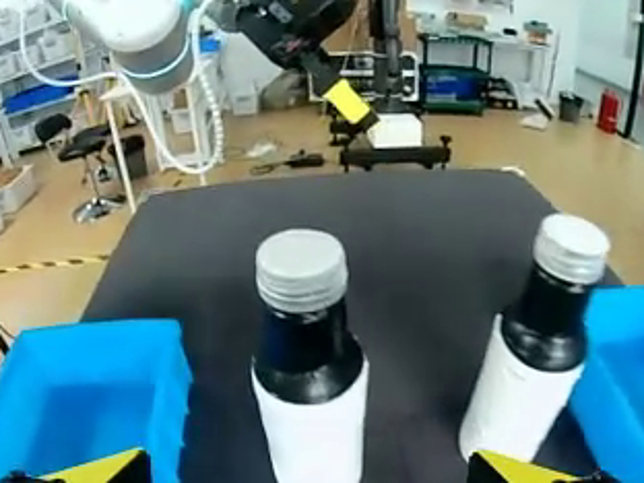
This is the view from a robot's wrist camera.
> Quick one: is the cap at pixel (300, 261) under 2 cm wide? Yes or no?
No
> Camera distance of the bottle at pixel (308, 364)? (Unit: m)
0.205 m
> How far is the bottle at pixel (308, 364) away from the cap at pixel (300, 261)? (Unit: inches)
2.0 in
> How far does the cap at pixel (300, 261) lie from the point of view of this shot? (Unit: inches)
7.3 in
